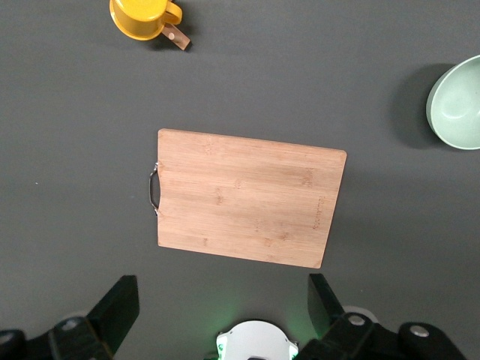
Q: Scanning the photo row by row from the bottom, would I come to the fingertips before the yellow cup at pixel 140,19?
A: Yes
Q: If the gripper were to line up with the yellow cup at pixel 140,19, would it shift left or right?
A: Left
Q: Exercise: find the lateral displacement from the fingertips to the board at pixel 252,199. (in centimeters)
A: Right 2.8 centimeters
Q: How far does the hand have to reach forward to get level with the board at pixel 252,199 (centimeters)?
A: 37.6 centimeters
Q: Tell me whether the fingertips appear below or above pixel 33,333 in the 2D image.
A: Above
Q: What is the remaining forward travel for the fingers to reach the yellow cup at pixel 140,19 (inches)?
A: 8.9 inches
